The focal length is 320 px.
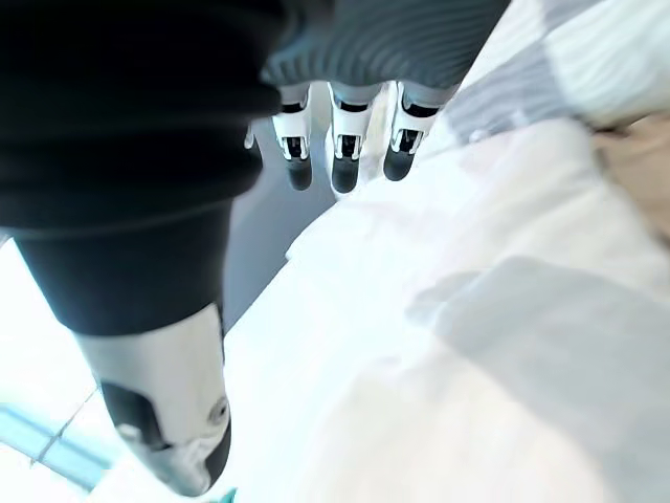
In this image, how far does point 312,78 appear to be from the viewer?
0.259 ft

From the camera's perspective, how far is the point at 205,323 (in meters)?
0.07

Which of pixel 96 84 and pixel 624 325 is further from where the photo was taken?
pixel 624 325

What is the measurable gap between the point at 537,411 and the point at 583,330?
0.06 metres

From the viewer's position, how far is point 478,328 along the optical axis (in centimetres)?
20.8

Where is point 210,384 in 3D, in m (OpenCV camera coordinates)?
(-0.028, 0.029, 0.076)

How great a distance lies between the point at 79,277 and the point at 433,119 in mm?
134

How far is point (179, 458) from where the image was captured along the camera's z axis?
0.256 ft

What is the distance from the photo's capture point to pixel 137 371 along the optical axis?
0.213ft

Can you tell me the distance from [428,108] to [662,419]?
18.1cm

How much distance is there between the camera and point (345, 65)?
0.249 ft

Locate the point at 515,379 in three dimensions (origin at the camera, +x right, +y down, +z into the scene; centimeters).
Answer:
(10.8, 6.7, 18.1)

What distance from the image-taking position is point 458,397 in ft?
0.62

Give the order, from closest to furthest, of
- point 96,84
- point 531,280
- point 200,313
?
point 96,84
point 200,313
point 531,280

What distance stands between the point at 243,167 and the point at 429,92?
70mm

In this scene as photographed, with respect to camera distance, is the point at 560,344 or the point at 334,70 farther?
the point at 560,344

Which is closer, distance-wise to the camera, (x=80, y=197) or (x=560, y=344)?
(x=80, y=197)

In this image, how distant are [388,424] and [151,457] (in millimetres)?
149

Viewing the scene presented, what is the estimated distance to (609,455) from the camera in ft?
0.47

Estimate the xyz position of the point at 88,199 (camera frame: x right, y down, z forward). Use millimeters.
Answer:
(-35, -9, 46)

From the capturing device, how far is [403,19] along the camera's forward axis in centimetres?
6.7

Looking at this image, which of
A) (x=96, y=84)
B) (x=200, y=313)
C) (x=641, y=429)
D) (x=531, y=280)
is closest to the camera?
(x=96, y=84)

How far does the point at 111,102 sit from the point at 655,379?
0.24 metres
